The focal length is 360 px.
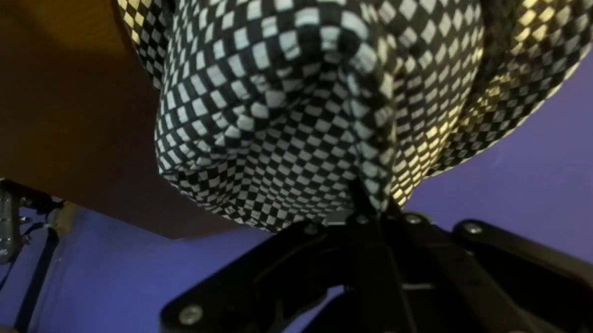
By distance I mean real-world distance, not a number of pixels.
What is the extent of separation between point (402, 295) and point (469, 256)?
0.093ft

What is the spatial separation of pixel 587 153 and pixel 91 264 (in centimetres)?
77.8

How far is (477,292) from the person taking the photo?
0.083 metres

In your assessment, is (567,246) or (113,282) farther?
(113,282)

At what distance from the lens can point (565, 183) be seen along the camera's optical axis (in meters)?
0.416

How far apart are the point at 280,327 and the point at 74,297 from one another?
0.690m

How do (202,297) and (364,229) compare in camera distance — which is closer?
(202,297)

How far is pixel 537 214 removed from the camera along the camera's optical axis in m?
0.415

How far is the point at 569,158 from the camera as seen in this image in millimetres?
425

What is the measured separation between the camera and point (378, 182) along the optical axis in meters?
0.119

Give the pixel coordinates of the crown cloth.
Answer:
(297, 148)

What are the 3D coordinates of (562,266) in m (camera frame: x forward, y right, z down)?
(0.099, 0.073, 0.028)

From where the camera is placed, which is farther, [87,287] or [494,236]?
[87,287]

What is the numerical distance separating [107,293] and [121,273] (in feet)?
0.132

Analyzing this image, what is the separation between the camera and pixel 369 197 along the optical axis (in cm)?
13.1

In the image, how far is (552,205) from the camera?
16.21 inches

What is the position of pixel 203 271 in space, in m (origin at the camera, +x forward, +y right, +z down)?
(0.562, -0.143, 0.162)

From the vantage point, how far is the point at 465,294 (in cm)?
8.3
